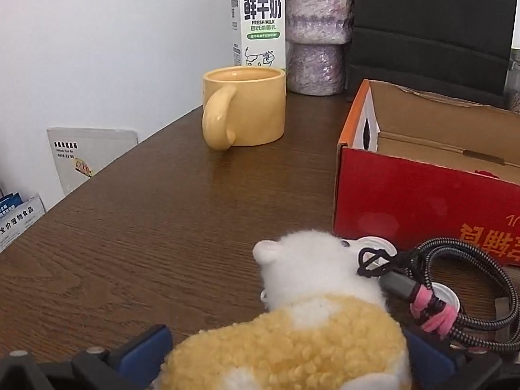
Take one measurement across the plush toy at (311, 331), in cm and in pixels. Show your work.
True size: about 7.4 cm
Edges: (195, 334), (401, 330)
Apparent size = sqrt((401 - 195)^2 + (334 - 330)^2) = 206 px
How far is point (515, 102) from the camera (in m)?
0.453
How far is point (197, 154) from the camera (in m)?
0.369
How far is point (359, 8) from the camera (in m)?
0.459
